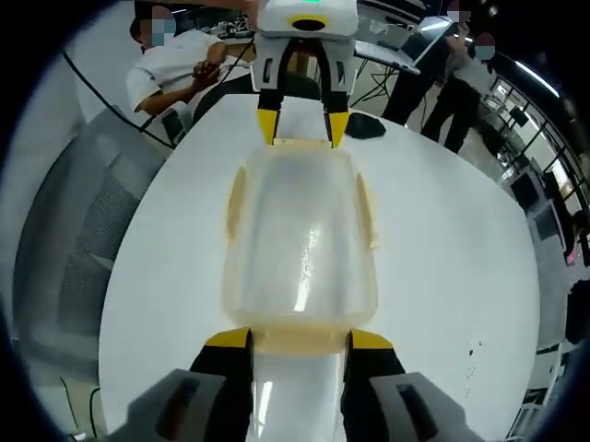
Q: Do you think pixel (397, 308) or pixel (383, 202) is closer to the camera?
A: Pixel (397, 308)
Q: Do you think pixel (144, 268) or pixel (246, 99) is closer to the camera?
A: Pixel (144, 268)
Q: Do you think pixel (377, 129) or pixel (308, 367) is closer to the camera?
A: Pixel (308, 367)
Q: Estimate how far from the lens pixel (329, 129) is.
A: About 17.4 centimeters
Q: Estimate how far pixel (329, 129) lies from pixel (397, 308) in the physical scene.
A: About 22.1 centimeters
